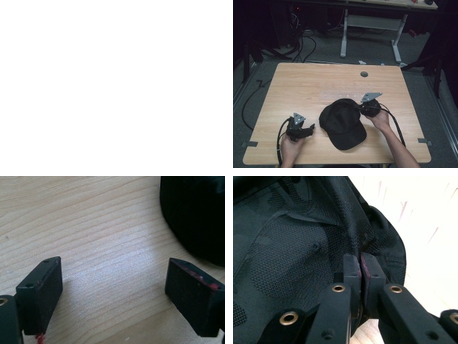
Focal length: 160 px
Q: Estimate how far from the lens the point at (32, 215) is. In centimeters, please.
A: 14.4
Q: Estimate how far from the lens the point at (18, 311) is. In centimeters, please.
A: 6.3
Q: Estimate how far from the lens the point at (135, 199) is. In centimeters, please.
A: 18.1
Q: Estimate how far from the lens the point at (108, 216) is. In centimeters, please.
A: 16.3
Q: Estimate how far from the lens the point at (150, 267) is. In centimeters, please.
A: 15.0
